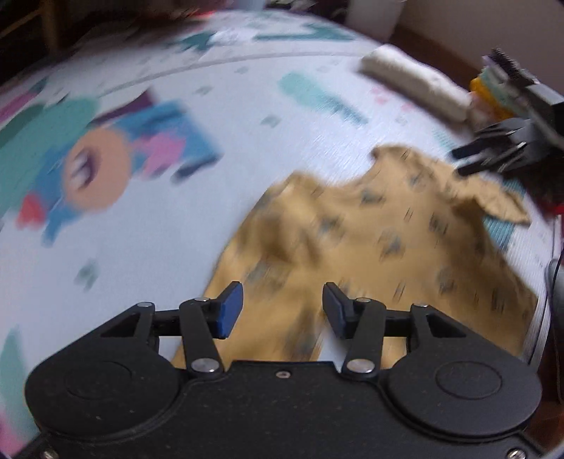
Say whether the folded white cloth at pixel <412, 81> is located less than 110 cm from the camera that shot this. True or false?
true
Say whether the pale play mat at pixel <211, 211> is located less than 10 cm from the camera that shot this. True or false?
false
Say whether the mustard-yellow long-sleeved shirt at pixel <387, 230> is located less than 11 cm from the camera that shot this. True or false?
false
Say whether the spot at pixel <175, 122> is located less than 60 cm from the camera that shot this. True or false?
true
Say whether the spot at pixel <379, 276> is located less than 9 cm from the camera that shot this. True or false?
false
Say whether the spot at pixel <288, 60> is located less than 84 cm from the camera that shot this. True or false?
true
